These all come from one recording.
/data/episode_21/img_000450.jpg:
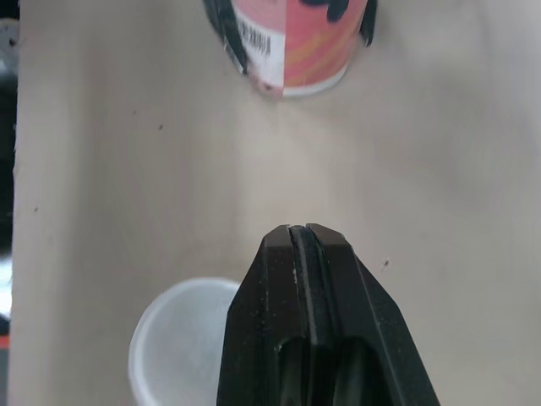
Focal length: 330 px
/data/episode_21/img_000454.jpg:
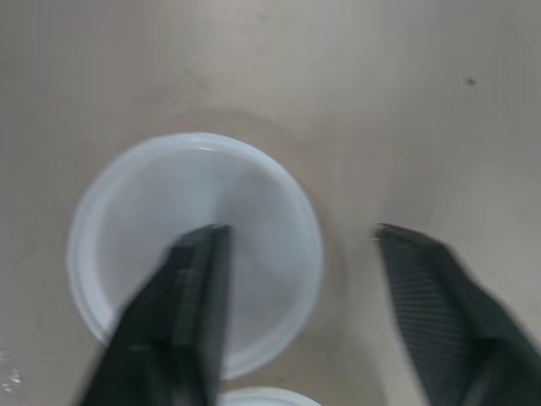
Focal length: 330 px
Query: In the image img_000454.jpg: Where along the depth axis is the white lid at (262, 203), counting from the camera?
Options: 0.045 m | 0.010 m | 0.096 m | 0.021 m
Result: 0.096 m
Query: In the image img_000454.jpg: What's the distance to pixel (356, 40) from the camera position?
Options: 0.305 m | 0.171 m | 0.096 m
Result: 0.096 m
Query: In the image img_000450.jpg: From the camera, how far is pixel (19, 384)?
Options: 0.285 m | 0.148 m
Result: 0.148 m
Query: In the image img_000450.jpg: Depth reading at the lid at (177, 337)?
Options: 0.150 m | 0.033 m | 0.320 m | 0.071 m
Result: 0.150 m
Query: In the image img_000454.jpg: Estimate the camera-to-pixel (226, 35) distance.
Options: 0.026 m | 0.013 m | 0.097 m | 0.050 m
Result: 0.097 m
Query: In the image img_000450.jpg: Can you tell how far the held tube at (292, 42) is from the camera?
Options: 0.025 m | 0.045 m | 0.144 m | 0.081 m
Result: 0.144 m
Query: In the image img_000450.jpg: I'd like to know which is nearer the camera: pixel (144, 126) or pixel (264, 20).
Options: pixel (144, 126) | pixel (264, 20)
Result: pixel (264, 20)
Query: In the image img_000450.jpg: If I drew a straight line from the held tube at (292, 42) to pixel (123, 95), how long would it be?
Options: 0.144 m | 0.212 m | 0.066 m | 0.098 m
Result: 0.098 m
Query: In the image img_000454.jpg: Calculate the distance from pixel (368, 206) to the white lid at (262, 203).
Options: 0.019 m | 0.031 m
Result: 0.031 m
